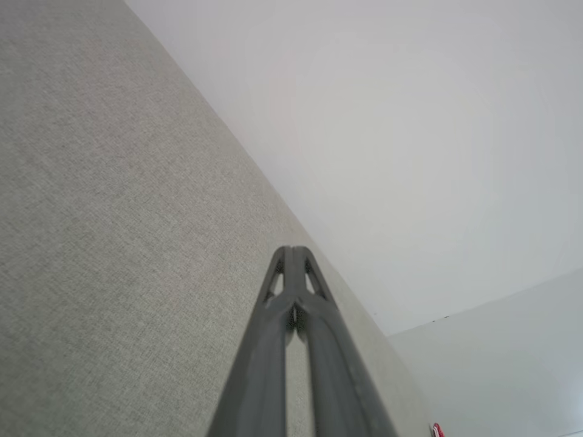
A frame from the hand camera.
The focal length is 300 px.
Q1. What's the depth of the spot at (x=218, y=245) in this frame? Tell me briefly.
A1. The spot at (x=218, y=245) is at a depth of 255 mm.

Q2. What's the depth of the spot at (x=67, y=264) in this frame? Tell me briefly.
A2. The spot at (x=67, y=264) is at a depth of 159 mm.

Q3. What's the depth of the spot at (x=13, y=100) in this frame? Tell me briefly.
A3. The spot at (x=13, y=100) is at a depth of 173 mm.

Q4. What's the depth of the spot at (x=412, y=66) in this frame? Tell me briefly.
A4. The spot at (x=412, y=66) is at a depth of 493 mm.

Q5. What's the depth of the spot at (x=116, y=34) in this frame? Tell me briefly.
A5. The spot at (x=116, y=34) is at a depth of 294 mm.

